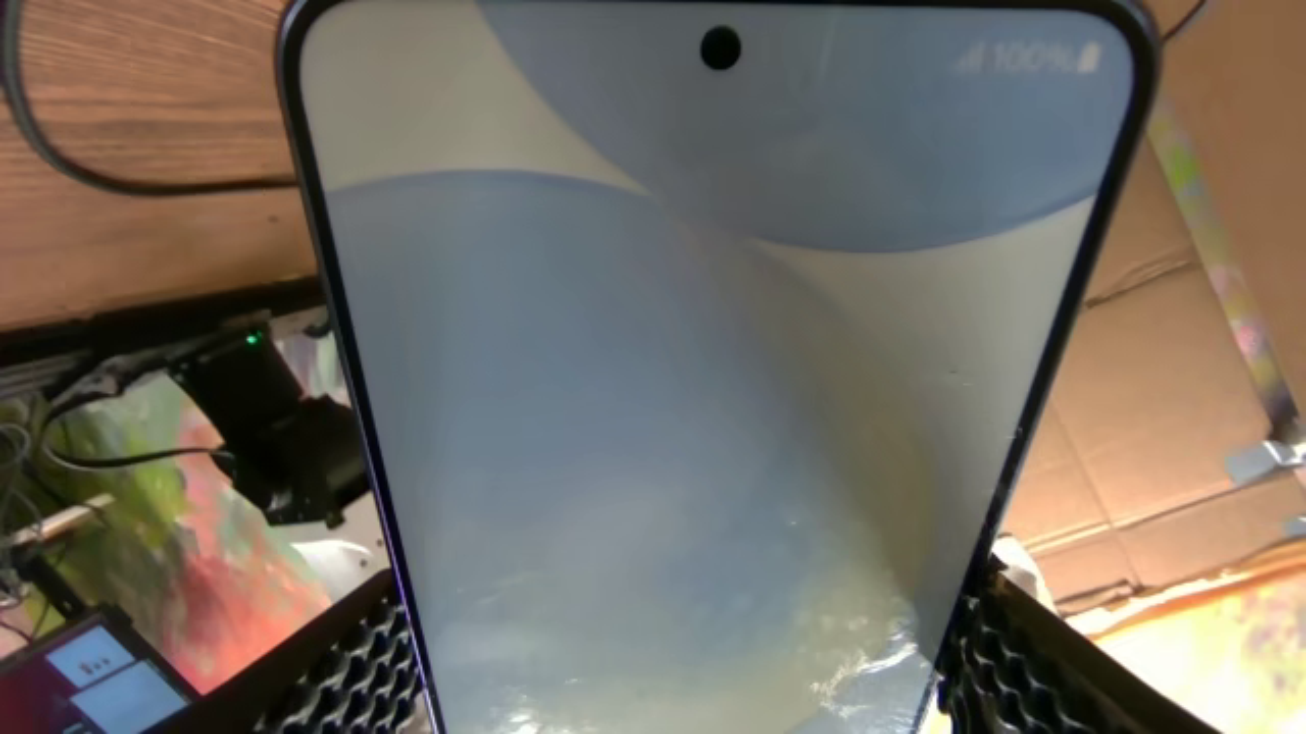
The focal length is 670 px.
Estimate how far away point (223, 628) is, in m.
1.416
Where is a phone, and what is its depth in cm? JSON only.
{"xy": [709, 225], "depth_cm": 6.2}
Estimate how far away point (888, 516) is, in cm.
7.8
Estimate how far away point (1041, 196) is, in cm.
5.9
